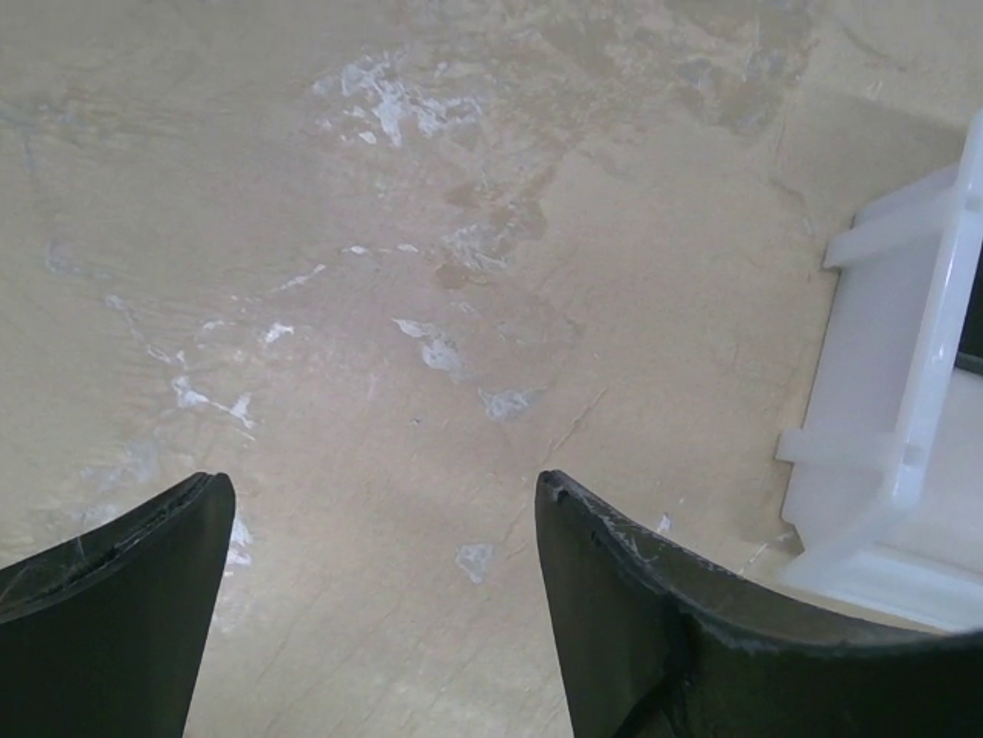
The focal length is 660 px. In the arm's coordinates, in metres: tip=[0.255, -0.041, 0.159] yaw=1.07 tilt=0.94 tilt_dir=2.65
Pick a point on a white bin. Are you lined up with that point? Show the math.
White bin: pixel (910, 445)
Going straight down, the gripper lands at: (397, 468)
Gap right in the picture ~ 0.171 m
Gap up in the picture ~ 0.011 m
Picture right, in the arm's axes = (cos(yaw), sin(yaw)) = (cos(1.07), sin(1.07)) = (0.480, 0.877)
Picture up, in the arm's axes = (-sin(yaw), cos(yaw)) = (-0.877, 0.480)
Move = gap right * picture right + gap up * picture up = 0.171 * (0.480, 0.877) + 0.011 * (-0.877, 0.480) = (0.072, 0.155) m
Goal = tip + move = (0.255, -0.041) + (0.072, 0.155) = (0.327, 0.114) m
Distance to move = sqrt(0.072**2 + 0.155**2) = 0.171 m
Lined up (within 0.02 m)? 0.171 >= 0.02, so no
